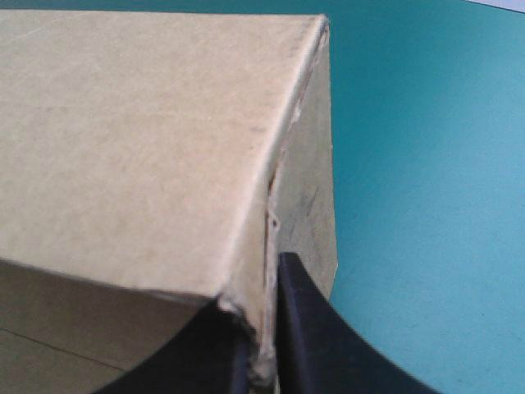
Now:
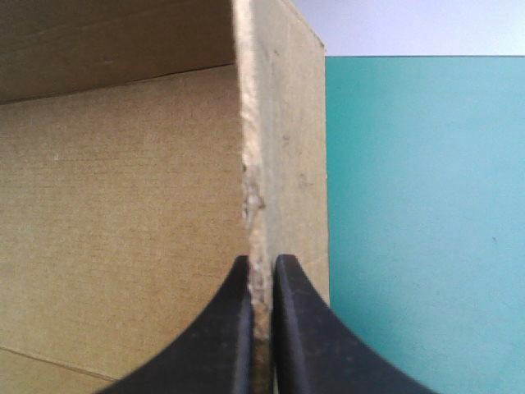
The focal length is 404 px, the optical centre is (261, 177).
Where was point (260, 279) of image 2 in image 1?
moved
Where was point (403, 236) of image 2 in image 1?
[504, 234]
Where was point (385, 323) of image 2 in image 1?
[441, 358]
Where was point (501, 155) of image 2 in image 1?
out of view
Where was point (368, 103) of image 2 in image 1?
[493, 36]
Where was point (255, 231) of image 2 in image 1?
moved
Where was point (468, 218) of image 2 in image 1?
out of view
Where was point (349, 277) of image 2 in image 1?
[398, 268]
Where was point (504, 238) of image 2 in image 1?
out of view
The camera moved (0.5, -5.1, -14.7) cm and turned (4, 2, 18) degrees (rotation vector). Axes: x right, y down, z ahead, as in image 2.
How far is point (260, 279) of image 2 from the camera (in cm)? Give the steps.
Match in image 1: it moved, so can't triangulate
Estimated depth ≈ 9.7 cm
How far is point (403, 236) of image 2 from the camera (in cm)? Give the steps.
Match in image 1: (504, 234)
Lens distortion: small
Without the rotation = (504, 234) rotated by (-4, -2, -18) degrees = (497, 186)
Disparity in x = 497 − 403 = 94 px
Pixels from centre = 497 − 261 = 236 px
Depth = (focal length × move right − pixels from centre × move ahead) ÷ disparity = (404 × 0.5 − 236 × (-14.7)) ÷ 94 = (202 − (-3469.2)) ÷ 94 = 3671.2 ÷ 94 = 39.1 cm
